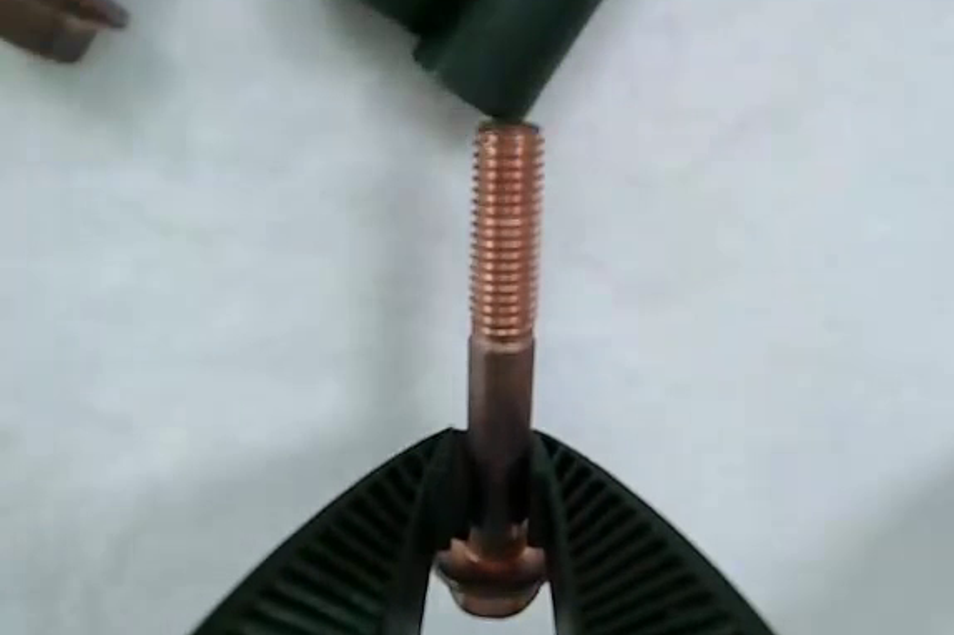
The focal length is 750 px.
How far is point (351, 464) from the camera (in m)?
0.143
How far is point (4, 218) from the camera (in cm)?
11.3
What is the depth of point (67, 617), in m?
0.142
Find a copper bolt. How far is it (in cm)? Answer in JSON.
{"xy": [492, 571], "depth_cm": 12.7}
